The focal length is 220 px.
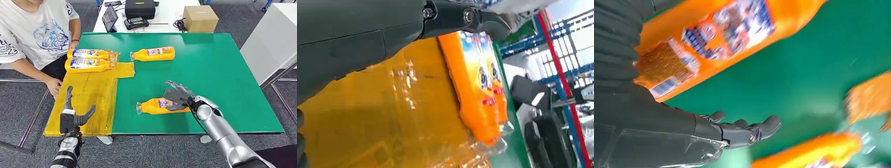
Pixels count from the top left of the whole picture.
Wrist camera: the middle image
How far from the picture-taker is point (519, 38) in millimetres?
2608

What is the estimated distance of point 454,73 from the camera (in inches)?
15.80

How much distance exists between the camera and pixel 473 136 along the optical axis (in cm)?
44.9

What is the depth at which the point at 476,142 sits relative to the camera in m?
0.452

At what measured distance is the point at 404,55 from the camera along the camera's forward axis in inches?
13.74

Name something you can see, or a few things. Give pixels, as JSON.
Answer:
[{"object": "sheet", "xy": [388, 121]}]
